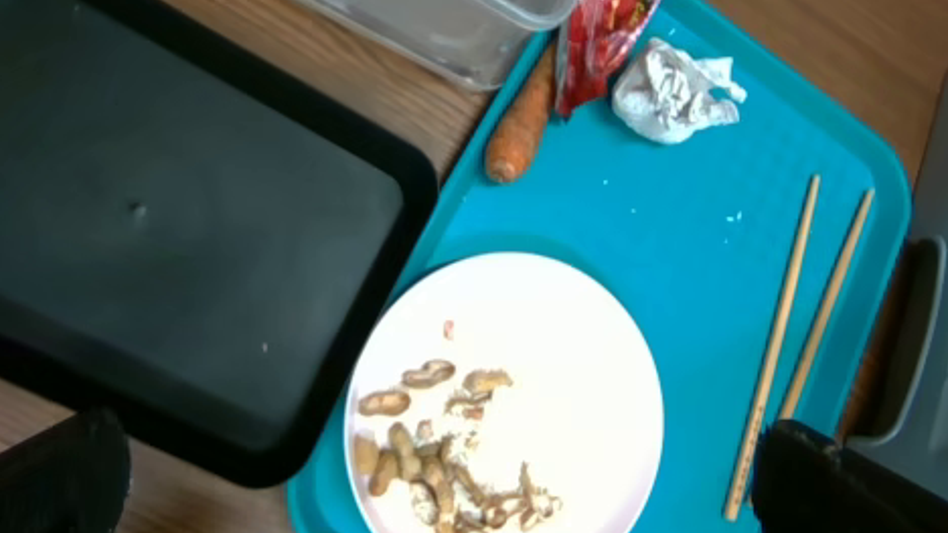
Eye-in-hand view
For alignment with the red snack wrapper, what lateral step should the arm take? Answer: 10 cm to the right
Before grasping the teal tray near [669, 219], does the gripper need to go left? (Y/N) Answer: N
How far in the gripper's pointing direction does the teal tray lie beyond the fingertips? Answer: 31 cm
remaining end effector advance to the red snack wrapper? Answer: 34 cm
